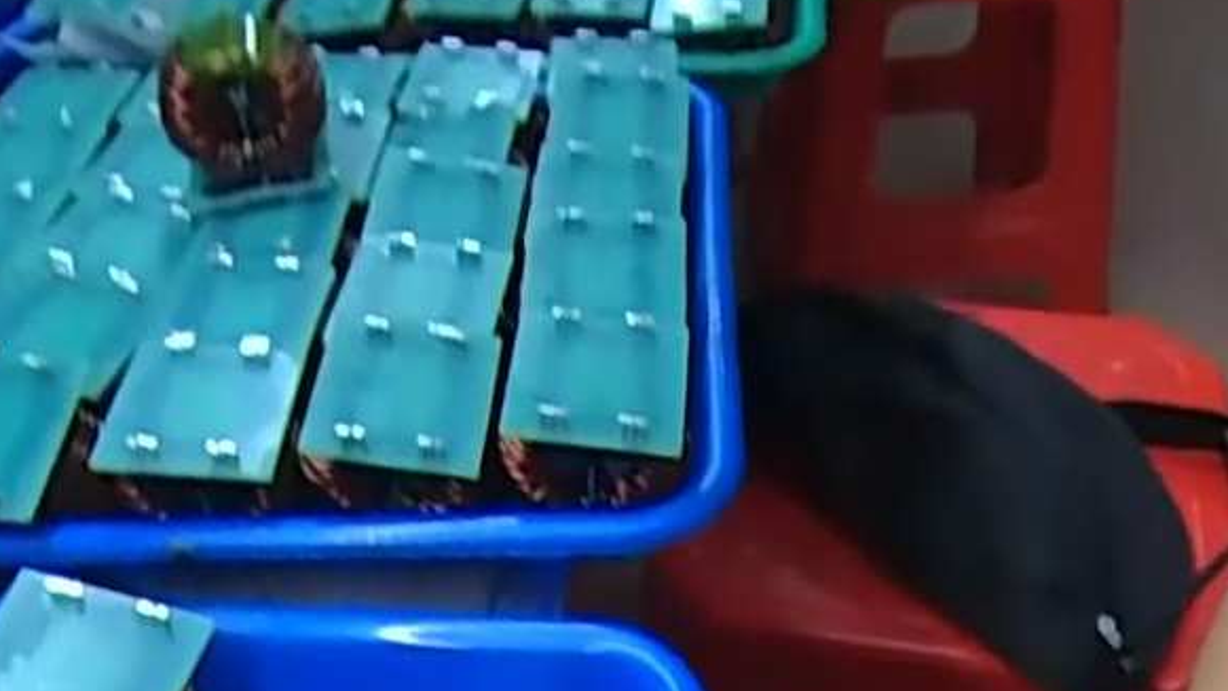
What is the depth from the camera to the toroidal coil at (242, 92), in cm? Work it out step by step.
Edge pixels: (241, 12), (241, 190)
Real span across the view ~ 5.5 cm
Span in pixels = 190 - 12 = 178 px
Focal length ~ 1410 px
Depth = focal length * real span / span in pixels = 1410 * 5.5 / 178 = 43.6 cm
